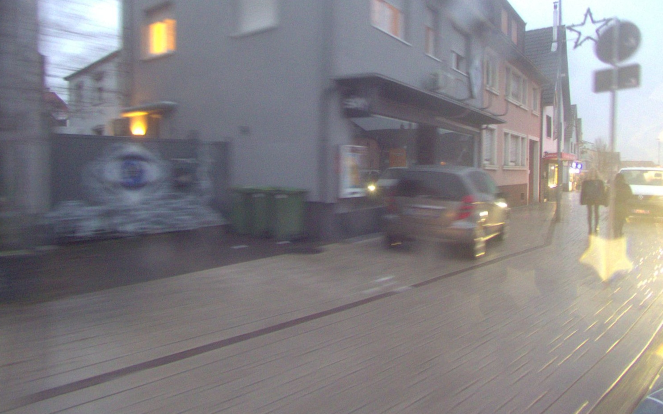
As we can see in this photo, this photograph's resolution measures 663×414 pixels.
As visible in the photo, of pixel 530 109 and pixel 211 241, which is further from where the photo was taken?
pixel 530 109

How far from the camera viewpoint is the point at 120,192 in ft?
28.9

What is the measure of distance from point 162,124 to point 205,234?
443cm

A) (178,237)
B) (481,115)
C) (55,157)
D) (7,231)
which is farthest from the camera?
(481,115)

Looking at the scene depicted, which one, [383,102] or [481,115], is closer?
[383,102]

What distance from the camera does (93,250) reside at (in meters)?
7.89

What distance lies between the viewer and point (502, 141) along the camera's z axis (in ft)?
63.2

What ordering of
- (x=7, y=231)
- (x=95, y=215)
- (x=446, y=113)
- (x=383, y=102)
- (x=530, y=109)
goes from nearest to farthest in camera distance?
(x=7, y=231), (x=95, y=215), (x=383, y=102), (x=446, y=113), (x=530, y=109)

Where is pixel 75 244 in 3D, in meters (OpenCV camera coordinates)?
(-4.85, 0.69, 8.20)

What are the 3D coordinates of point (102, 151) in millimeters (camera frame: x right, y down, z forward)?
(-4551, -1058, 8491)

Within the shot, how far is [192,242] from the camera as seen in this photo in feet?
28.5

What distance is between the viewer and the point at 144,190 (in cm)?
916

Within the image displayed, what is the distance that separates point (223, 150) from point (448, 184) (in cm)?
551

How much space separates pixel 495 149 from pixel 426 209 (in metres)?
12.3

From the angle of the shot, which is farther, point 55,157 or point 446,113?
point 446,113

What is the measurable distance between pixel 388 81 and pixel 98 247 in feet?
20.9

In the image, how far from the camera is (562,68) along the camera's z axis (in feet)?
101

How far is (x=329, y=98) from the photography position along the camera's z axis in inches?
350

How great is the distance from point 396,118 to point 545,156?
19434mm

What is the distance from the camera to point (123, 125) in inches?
548

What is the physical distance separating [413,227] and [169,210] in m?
5.28

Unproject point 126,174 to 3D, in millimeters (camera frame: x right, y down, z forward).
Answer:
(-4213, -634, 8869)

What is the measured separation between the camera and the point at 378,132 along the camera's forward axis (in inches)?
747
